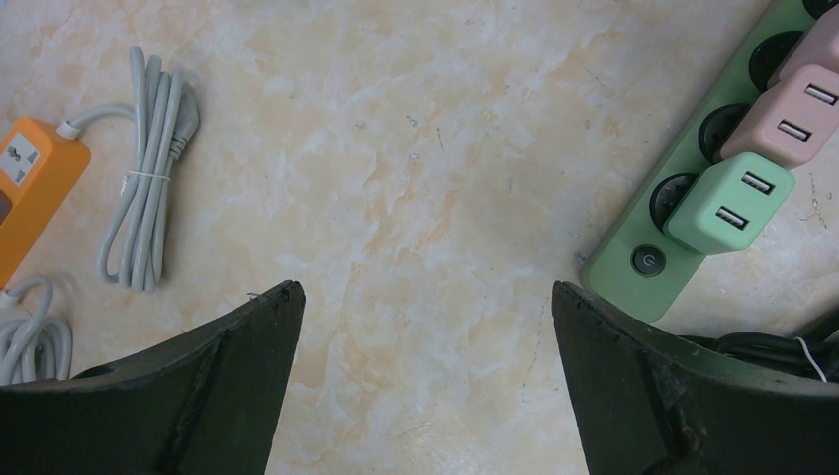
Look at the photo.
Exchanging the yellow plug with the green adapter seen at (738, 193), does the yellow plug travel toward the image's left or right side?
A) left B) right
B) right
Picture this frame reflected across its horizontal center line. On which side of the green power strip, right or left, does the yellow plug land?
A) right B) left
B) left
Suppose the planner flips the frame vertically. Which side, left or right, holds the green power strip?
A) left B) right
B) right
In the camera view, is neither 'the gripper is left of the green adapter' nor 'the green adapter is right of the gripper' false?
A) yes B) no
A) yes
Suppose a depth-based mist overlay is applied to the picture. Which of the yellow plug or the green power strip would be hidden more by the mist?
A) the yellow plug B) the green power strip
A) the yellow plug
